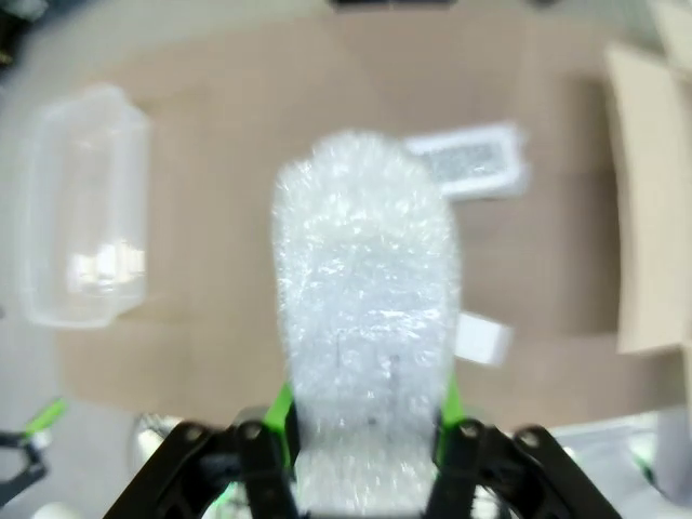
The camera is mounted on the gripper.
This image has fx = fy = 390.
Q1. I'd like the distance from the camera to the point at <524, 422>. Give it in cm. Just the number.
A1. 47.3

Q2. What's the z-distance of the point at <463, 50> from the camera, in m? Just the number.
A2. 0.455

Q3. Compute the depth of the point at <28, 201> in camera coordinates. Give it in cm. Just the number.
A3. 45.6

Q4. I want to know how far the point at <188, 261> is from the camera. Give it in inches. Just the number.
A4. 20.6

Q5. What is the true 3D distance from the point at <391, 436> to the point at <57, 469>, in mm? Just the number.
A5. 2280

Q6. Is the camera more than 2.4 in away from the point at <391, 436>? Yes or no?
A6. yes

